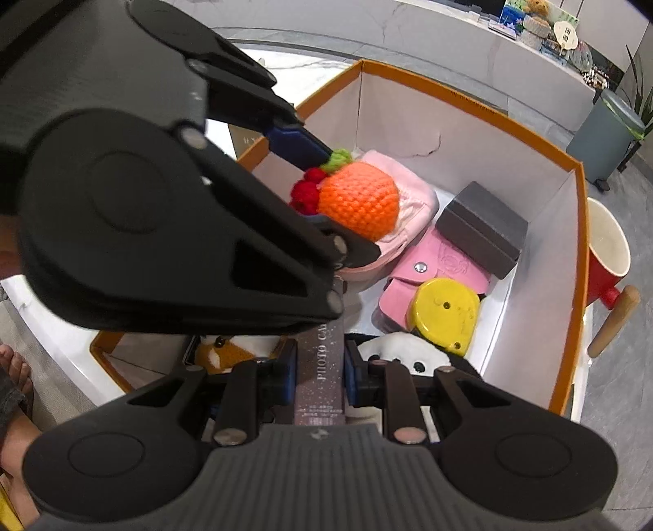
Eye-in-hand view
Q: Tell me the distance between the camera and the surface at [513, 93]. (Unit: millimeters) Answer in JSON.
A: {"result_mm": 1090}
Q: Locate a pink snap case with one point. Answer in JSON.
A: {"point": [425, 266]}
